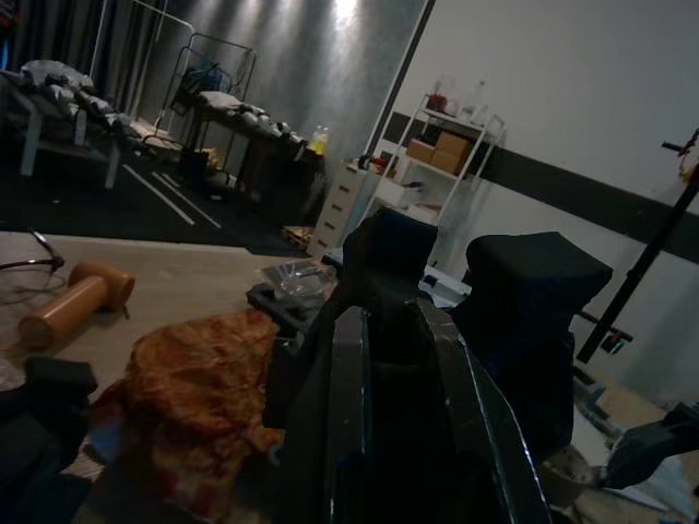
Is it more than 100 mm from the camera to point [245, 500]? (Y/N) Y
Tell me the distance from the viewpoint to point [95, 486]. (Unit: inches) That's 10.4 in.
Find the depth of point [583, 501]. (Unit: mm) About 450 mm from the camera.
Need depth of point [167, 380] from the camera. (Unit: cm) Depth: 28.3 cm.
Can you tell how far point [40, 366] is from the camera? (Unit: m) Somewhere near 0.241 m.
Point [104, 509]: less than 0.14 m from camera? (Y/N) N
